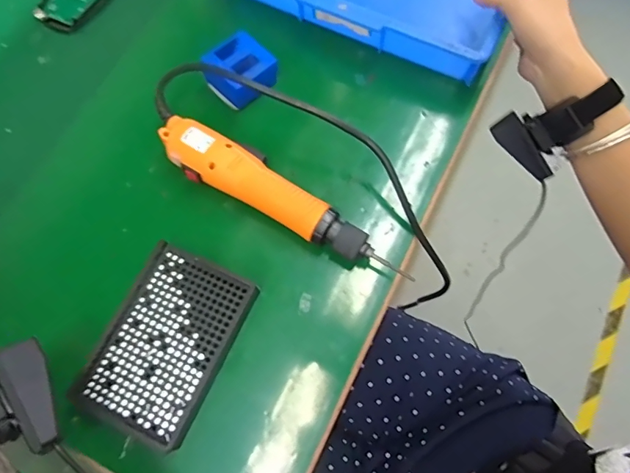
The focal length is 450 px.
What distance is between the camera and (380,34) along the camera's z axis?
0.423 meters

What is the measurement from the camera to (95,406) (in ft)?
1.100

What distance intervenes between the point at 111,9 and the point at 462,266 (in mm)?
974

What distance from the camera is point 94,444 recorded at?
1.107 ft

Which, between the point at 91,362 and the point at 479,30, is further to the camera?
the point at 479,30

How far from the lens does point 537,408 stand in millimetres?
461

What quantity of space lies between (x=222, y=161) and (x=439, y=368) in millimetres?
315

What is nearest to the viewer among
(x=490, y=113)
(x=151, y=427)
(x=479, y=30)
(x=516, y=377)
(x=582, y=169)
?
(x=151, y=427)

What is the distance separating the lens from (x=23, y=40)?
1.518ft

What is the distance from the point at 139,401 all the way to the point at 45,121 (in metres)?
0.293

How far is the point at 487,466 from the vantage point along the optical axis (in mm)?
411

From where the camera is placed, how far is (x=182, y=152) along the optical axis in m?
0.379

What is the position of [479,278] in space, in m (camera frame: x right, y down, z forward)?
(0.428, 0.110, 1.160)

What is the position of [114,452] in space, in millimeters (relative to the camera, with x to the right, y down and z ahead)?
(-151, 163, 336)

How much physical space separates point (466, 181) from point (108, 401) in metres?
0.978

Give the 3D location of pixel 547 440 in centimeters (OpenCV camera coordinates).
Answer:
(21.8, 19.1, 41.9)

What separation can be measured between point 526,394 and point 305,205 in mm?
325

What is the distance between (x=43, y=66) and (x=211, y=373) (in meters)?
0.361

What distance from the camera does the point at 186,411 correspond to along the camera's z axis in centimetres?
33.4

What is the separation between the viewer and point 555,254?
3.711 ft

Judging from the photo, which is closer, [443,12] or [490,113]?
[443,12]

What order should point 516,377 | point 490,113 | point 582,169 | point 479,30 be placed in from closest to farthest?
point 582,169, point 479,30, point 516,377, point 490,113

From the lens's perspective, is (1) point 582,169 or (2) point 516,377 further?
(2) point 516,377
